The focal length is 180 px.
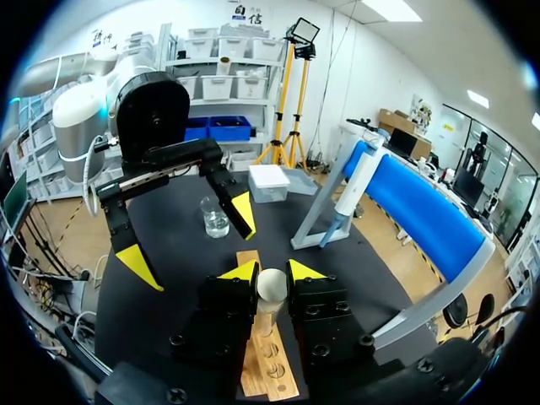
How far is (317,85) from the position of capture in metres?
2.075

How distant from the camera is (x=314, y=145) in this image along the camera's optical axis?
104.22 inches

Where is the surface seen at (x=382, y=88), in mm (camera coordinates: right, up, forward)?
(1951, 1958, 2295)

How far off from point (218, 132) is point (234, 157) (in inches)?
18.82

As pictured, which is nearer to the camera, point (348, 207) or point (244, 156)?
point (348, 207)

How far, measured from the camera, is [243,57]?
1.284 meters

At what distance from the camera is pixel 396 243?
4.910 feet

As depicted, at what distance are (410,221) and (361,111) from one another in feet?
9.990

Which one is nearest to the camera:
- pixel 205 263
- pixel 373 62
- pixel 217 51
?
pixel 205 263

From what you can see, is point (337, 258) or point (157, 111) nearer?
point (157, 111)

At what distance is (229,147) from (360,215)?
1739mm

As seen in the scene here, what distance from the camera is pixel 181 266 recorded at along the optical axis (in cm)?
32.5

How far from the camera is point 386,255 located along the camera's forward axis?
1.370 meters

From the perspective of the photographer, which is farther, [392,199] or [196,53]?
[196,53]

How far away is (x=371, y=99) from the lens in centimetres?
239.4

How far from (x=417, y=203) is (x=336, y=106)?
2706 mm

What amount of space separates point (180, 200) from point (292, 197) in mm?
360

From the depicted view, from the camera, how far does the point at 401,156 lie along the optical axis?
1459mm

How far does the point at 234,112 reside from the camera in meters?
2.036

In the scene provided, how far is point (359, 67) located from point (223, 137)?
240.6 cm

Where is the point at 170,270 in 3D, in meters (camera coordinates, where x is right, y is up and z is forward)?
(-0.220, -0.155, 0.309)

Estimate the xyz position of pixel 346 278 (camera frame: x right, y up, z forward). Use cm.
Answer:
(16.2, -18.1, 34.3)

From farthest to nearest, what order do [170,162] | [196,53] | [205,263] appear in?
[196,53]
[205,263]
[170,162]
